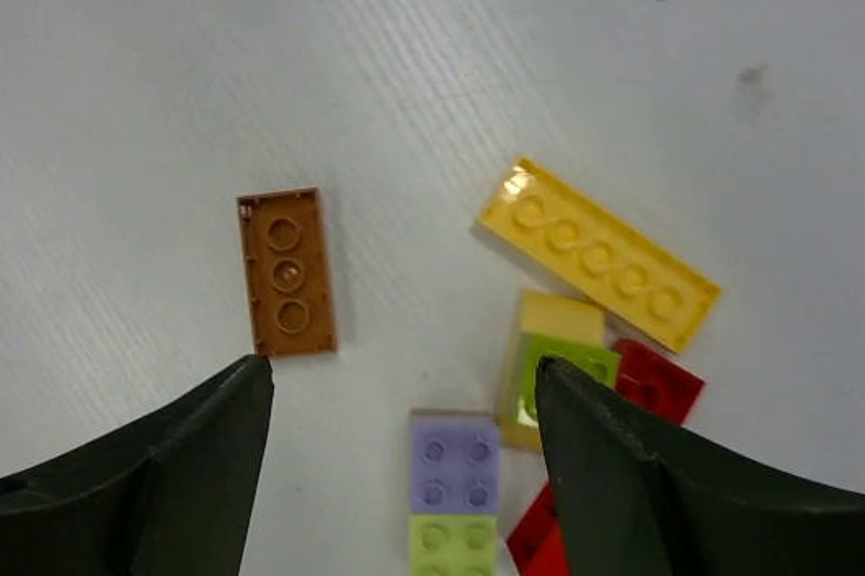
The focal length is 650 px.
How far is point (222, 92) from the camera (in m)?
0.254
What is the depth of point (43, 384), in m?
0.254
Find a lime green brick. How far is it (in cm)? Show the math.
Location: (451, 547)
Opposite edges: (410, 557), (495, 557)
Size in the image = 495 - 410 = 85 px
Real size ≈ 3.0 cm
Distance = focal length · real size / size in the image = 650 · 3.0 / 85 = 22.9 cm
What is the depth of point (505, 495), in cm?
25.7
